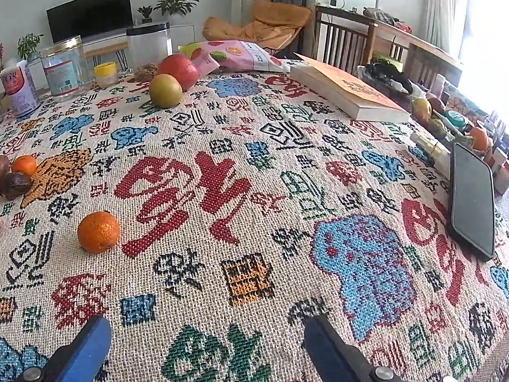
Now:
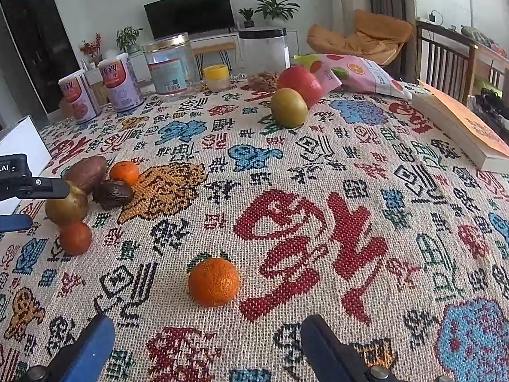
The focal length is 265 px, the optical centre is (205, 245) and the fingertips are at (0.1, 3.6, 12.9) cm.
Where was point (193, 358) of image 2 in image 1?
[89, 297]
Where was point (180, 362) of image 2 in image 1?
[79, 303]
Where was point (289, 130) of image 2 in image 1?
[165, 110]
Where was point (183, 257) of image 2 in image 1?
[74, 221]
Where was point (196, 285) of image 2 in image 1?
[83, 236]
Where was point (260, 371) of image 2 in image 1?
[146, 295]
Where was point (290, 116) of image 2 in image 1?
[165, 97]
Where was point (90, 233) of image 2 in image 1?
out of view
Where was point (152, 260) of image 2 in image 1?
[49, 229]
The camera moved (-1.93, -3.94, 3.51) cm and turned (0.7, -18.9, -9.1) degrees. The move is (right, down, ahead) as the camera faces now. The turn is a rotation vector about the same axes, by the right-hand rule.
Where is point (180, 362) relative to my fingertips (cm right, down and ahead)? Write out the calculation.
Same point in image 1: (79, 303)
Lens distortion: too large to triangulate
Estimated depth: about 15.1 cm
Right of the camera: about -1.6 cm
Down from the camera: about 7.1 cm
Offset = (right, down, depth) - fingertips = (-1.6, 7.1, 15.1) - (0.1, 3.6, 12.9) = (-1.7, 3.5, 2.2) cm
Between the fingers? no
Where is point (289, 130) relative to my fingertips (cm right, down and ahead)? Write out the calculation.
Same point in image 1: (165, 110)
Lens distortion: too large to triangulate
Estimated depth: about 29.5 cm
Right of the camera: about 10.4 cm
Down from the camera: about -14.3 cm
Offset = (right, down, depth) - fingertips = (10.4, -14.3, 29.5) - (0.1, 3.6, 12.9) = (10.3, -17.9, 16.6) cm
Between the fingers? no
